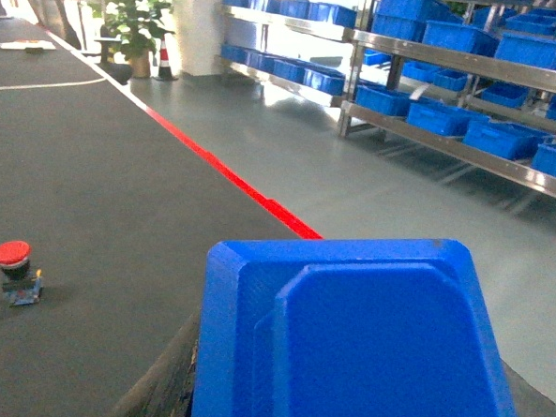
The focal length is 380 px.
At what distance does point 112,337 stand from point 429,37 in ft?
8.994

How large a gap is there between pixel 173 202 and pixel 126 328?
316 mm

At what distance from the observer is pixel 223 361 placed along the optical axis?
6.1 cm

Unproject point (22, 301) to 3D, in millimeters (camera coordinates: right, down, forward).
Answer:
(-319, 116, 479)

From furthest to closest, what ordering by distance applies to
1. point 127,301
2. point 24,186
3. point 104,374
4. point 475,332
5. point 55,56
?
1. point 55,56
2. point 24,186
3. point 127,301
4. point 104,374
5. point 475,332

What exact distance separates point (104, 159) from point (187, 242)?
384 mm

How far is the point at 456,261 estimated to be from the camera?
0.066 meters

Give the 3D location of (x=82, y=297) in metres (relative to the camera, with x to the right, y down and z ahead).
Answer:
(-0.256, 0.118, 0.503)

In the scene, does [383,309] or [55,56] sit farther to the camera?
[55,56]

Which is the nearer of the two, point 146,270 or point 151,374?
point 151,374

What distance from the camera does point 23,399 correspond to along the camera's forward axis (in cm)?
38.3

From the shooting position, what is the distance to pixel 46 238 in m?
0.606

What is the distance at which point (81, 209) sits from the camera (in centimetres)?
68.9

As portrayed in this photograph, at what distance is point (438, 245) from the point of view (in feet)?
0.237

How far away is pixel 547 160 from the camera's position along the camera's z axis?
2230mm

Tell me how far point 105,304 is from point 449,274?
1.691 feet

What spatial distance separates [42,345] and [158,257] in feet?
0.641

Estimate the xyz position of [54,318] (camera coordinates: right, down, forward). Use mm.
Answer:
(-274, 135, 469)

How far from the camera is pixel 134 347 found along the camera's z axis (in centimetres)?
44.6

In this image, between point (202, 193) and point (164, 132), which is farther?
point (164, 132)

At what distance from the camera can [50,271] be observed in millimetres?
539

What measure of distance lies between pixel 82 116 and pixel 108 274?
0.719 m

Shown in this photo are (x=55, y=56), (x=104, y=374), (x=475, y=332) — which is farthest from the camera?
(x=55, y=56)
